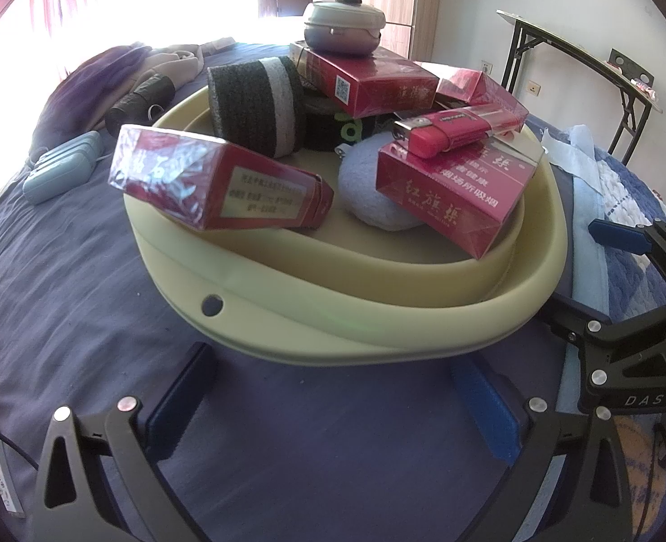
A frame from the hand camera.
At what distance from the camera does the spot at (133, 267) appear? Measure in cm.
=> 13.2cm
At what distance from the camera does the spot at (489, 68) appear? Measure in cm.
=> 120.9cm
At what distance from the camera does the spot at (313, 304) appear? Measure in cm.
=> 7.1cm
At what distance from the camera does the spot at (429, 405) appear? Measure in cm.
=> 10.8cm
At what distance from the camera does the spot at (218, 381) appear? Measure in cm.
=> 11.0cm
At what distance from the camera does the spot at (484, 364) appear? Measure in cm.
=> 9.3cm
